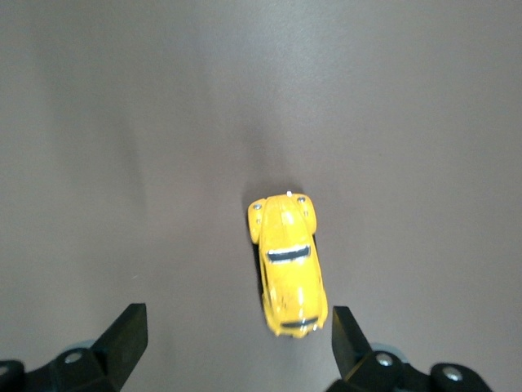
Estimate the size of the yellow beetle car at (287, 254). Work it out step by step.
True size: about 10.0 cm
Edge pixels: (277, 195), (303, 336)
Apparent size = sqrt((303 - 277)^2 + (336 - 195)^2) = 143 px
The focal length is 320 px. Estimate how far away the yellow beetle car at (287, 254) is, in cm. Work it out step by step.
Distance from the camera = focal length * true size / apparent size = 320 * 10.0 / 143 = 22.4 cm
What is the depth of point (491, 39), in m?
0.23
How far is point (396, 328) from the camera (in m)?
0.25
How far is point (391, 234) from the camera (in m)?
0.24
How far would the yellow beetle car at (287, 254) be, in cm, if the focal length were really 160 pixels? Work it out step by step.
Distance from the camera = focal length * true size / apparent size = 160 * 10.0 / 143 = 11.2 cm
